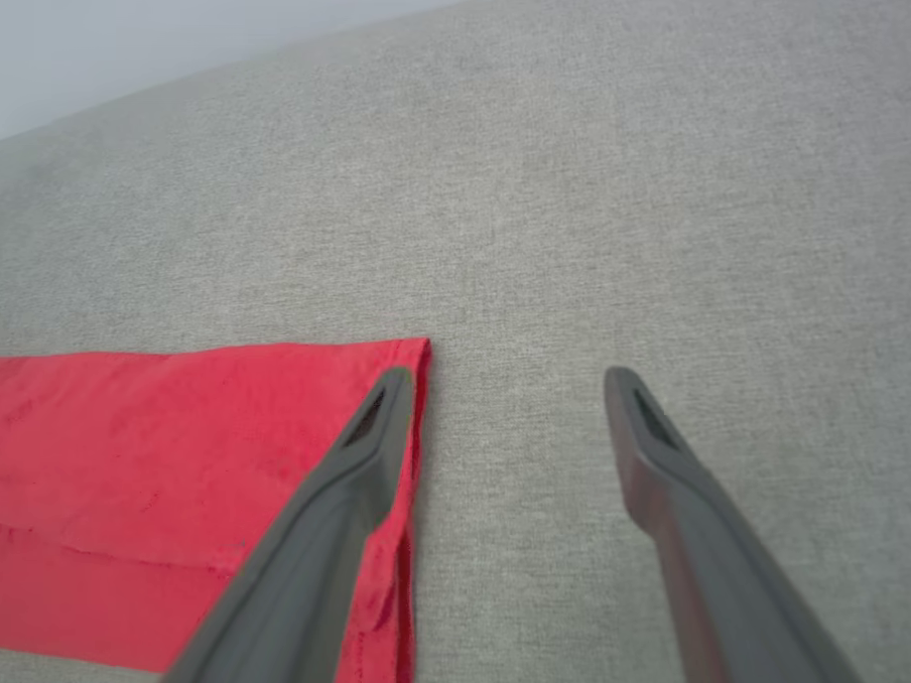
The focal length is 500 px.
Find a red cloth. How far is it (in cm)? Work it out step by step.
Pixel: (97, 470)
Edge pixels: (138, 668), (143, 355)
Size in the image = sqrt((143 - 138)**2 + (668 - 355)**2) = 313 px
True size ~ 14.9 cm
Distance from the camera = focal length * true size / size in the image = 500 * 14.9 / 313 = 23.8 cm
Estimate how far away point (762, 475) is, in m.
0.179
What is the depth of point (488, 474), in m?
0.200
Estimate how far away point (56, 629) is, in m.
0.221
